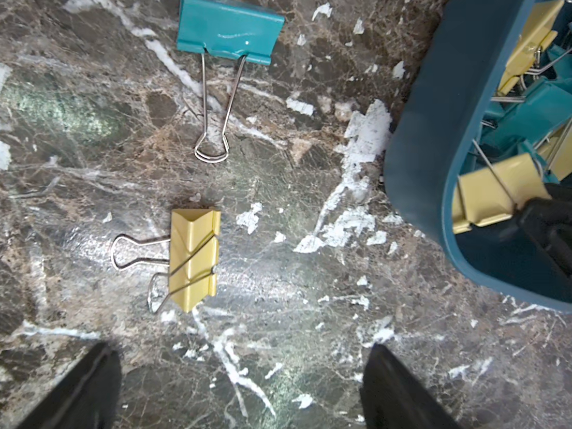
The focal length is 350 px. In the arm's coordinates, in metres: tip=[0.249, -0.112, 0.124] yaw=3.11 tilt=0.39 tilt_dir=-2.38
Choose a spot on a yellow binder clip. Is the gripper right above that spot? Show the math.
Yellow binder clip: pixel (193, 241)
Going straight down, the gripper lands at: (190, 234)
Gap right in the image: about 0.002 m
Gap up in the image: about -0.005 m
Image right, in the arm's axes = (cos(yaw), sin(yaw)) = (cos(3.11), sin(3.11)) = (-1.000, 0.032)
Image up, in the arm's axes = (-sin(yaw), cos(yaw)) = (-0.032, -1.000)
Move = gap right * image right + gap up * image up = 0.002 * (-1.000, 0.032) + (-0.005) * (-0.032, -1.000) = (-0.002, 0.005) m
Goal = tip + move = (0.249, -0.112) + (-0.002, 0.005) = (0.247, -0.107) m
Distance to move = sqrt((-0.002)^2 + 0.005^2) = 0.005 m
Lined up (within 0.02 m)? 0.005 < 0.02, so yes
